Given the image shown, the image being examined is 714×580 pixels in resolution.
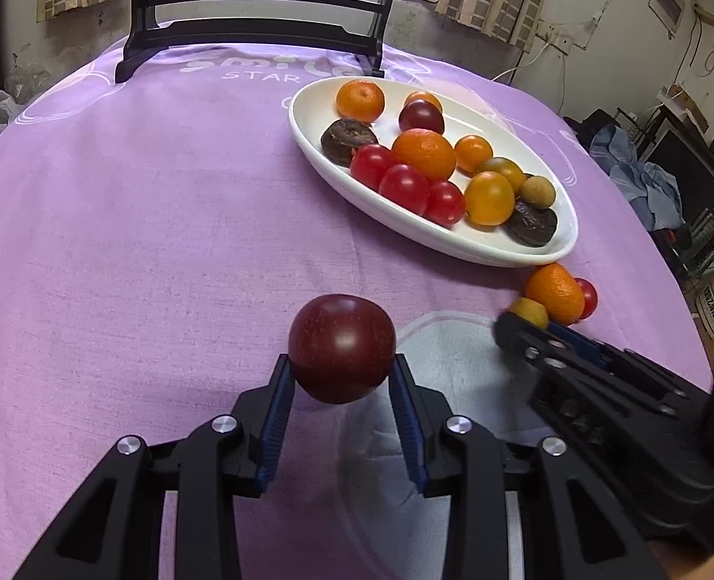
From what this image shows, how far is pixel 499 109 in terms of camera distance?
405mm

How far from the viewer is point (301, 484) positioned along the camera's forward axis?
0.361ft

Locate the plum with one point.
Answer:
(342, 349)

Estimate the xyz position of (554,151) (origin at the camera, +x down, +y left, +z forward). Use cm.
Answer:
(-19.9, -29.0, 37.5)

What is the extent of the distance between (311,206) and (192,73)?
26.7cm

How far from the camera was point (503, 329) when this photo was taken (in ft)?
0.531

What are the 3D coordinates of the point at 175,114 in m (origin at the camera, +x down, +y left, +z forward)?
(-0.157, 0.160, 0.223)

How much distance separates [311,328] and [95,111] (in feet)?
1.072

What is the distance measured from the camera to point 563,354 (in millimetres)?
113

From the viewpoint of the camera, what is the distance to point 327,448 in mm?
121

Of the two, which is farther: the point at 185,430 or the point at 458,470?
the point at 185,430

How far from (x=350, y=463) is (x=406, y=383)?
49 mm

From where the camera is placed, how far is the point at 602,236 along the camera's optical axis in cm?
28.5

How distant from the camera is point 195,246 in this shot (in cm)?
15.8

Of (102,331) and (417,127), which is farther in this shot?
(417,127)

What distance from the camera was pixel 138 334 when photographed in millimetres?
123

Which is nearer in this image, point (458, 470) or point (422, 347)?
point (458, 470)
